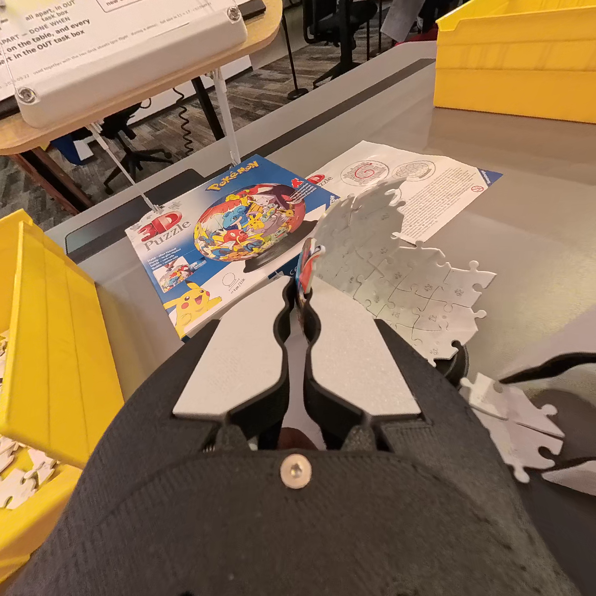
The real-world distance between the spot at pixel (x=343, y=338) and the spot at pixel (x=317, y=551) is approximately 0.054 meters.
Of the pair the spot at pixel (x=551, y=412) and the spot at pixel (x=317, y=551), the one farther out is the spot at pixel (x=551, y=412).
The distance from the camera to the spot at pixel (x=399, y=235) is 0.265 meters.
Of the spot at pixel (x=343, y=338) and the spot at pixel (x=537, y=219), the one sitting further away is the spot at pixel (x=537, y=219).
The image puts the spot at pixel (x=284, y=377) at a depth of 0.073 meters.
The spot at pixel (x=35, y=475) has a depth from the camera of 0.193 meters.
